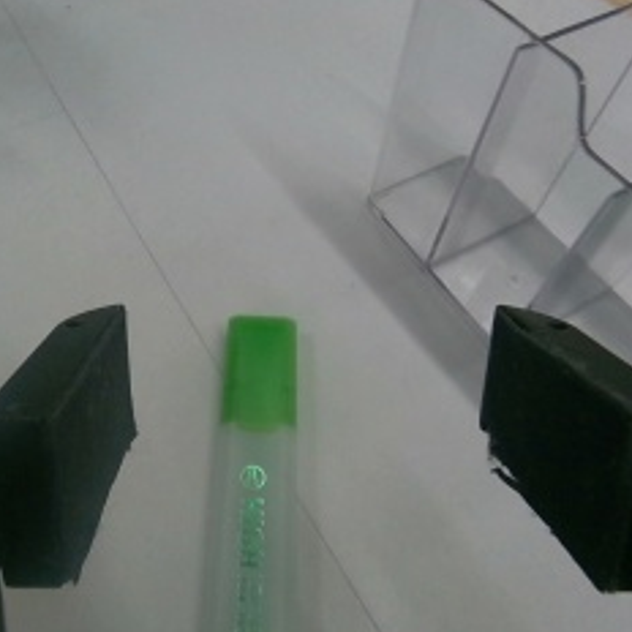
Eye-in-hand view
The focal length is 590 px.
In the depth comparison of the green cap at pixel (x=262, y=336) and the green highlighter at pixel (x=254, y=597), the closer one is the green highlighter.
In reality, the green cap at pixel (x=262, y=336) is 0.022 m wide.
